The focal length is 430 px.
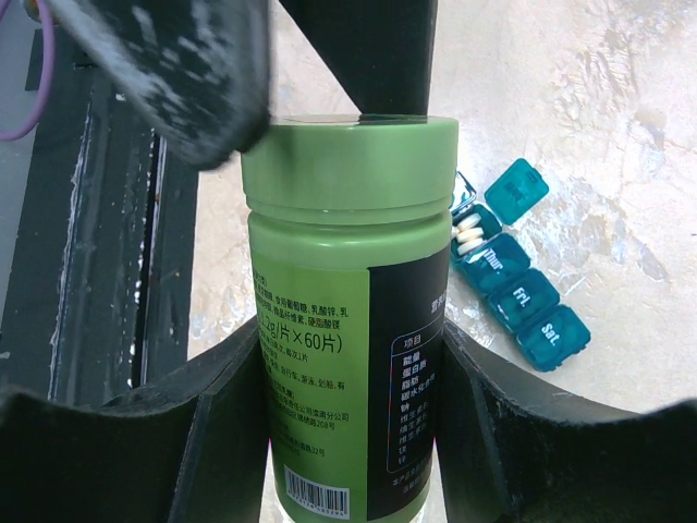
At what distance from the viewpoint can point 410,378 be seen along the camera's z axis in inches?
3.86

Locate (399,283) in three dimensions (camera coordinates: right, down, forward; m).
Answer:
(0.008, 0.003, 0.087)

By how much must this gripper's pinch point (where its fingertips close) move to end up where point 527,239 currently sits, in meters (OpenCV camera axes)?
(0.121, -0.038, 0.152)

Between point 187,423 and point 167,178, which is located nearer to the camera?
point 187,423

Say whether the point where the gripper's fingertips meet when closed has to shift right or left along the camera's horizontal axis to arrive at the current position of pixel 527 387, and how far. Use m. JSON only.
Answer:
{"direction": "right", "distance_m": 0.034}

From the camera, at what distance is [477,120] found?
1.073ft

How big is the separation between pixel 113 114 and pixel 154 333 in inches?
7.68

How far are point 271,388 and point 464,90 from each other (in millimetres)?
302

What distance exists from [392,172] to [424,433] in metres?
0.070

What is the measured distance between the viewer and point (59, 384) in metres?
0.313

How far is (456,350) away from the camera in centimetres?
10.5

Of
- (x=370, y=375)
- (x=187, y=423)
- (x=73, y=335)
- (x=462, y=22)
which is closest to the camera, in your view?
(x=187, y=423)

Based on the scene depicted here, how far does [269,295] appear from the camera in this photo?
9.4 centimetres

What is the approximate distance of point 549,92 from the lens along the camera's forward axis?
0.325m

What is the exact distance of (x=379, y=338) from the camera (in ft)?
0.297

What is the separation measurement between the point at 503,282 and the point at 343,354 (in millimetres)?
209

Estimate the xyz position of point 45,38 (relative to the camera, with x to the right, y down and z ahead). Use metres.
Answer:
(-0.284, -0.209, 0.386)

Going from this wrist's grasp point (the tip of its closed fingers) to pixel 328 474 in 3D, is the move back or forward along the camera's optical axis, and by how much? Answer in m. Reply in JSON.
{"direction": "back", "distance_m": 0.044}

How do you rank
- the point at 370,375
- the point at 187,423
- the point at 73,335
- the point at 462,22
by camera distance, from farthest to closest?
1. the point at 462,22
2. the point at 73,335
3. the point at 370,375
4. the point at 187,423

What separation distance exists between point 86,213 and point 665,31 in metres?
0.477

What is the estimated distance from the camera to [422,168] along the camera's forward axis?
0.081 meters

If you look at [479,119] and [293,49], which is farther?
[293,49]

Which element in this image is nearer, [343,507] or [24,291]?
[343,507]

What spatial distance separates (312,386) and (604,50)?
0.364m

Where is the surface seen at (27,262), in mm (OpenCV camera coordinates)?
(-264, -5, 339)

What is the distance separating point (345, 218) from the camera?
0.080m

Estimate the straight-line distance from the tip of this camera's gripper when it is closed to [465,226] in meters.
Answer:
0.171
